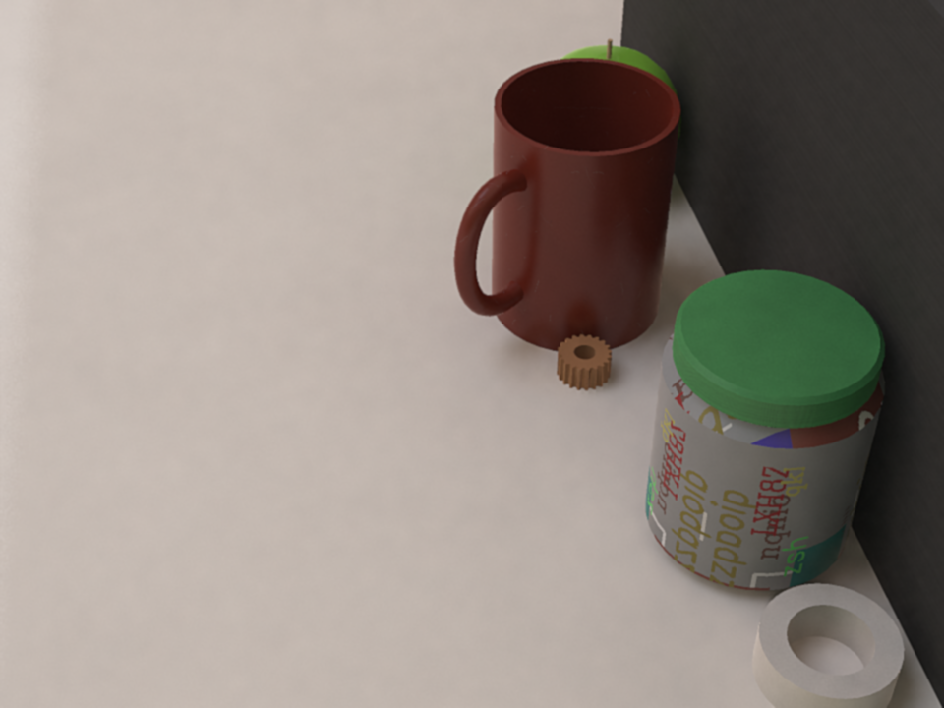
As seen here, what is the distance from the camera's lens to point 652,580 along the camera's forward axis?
57.6cm

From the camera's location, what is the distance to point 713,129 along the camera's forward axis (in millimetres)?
716

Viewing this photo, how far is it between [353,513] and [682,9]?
1.055 ft

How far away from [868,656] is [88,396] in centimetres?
35.4

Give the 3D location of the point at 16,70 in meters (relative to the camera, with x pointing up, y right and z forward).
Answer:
(0.171, -0.275, 0.875)

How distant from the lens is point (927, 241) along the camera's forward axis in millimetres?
499

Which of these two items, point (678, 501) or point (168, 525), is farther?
point (168, 525)

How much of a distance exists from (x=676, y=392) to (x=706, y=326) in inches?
1.05

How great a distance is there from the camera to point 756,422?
20.15 inches

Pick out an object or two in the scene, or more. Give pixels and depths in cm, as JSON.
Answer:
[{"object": "jar", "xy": [763, 428], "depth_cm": 51.4}]

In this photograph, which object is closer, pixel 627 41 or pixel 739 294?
pixel 739 294

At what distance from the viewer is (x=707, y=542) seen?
55.6 cm

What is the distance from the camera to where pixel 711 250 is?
0.740m

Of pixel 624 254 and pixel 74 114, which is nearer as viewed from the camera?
pixel 624 254

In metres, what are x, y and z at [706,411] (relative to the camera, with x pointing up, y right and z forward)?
(-0.021, 0.085, 0.523)

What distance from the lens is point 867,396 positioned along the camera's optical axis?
520 mm

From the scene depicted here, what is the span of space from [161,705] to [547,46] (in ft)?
1.678

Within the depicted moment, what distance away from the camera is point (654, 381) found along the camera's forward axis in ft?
2.181
